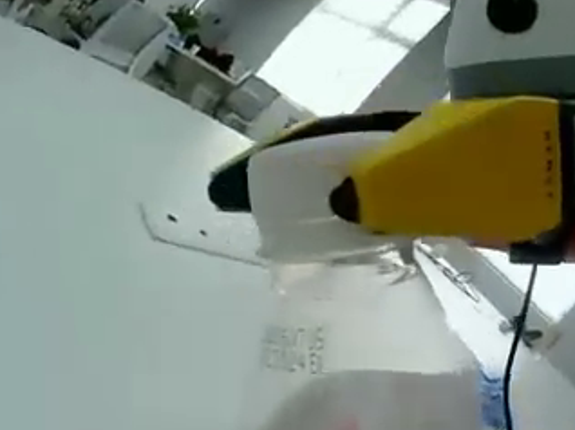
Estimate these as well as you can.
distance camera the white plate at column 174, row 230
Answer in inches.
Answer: Around 12.6 in.
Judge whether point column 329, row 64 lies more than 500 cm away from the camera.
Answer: nope
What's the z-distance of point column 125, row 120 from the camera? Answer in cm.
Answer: Point column 125, row 120 sits about 48.8 cm away.
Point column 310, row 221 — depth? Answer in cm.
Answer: About 6.8 cm.
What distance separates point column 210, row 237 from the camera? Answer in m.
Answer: Depth: 0.352 m.
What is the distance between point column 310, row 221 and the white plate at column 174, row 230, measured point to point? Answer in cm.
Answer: The distance is about 27.2 cm.
